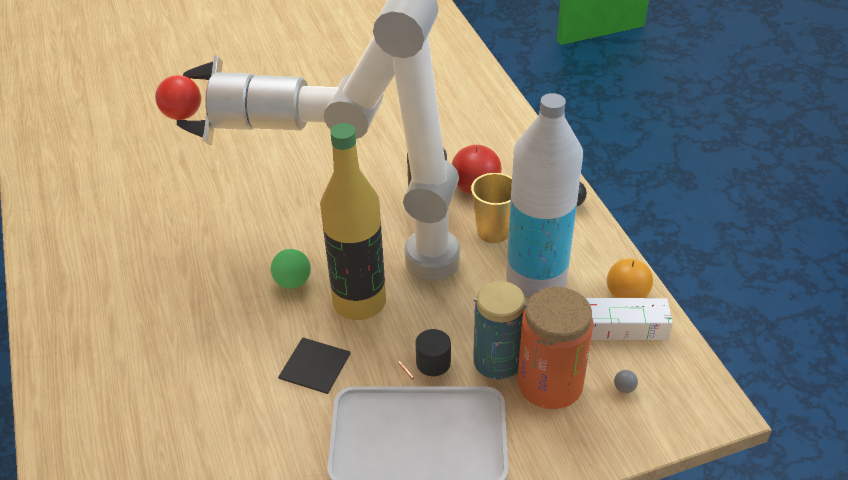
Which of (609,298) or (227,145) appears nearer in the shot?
(609,298)

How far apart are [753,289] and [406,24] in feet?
5.641

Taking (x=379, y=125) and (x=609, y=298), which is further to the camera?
(x=379, y=125)

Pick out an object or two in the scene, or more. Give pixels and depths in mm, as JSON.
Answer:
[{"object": "jar", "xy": [498, 329], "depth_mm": 1167}, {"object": "cup", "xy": [492, 213], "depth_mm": 1373}]

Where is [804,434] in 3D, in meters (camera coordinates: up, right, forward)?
(-0.447, 0.874, 2.186)

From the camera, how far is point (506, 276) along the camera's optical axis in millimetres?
1371

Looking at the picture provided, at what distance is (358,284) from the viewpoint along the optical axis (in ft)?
4.172

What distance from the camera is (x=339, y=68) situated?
176.2 cm

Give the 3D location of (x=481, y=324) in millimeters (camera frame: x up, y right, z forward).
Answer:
(-105, 71, 1177)

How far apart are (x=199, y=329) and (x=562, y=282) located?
510 millimetres

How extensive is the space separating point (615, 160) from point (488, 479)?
1.909 metres

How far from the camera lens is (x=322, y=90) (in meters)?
1.260

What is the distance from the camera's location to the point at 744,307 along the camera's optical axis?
2465 millimetres

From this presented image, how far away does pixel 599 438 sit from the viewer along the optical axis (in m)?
1.176

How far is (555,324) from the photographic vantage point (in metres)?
1.117

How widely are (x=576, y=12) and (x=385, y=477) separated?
2.459 meters

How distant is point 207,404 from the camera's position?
4.015 feet

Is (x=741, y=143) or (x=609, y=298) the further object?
(x=741, y=143)
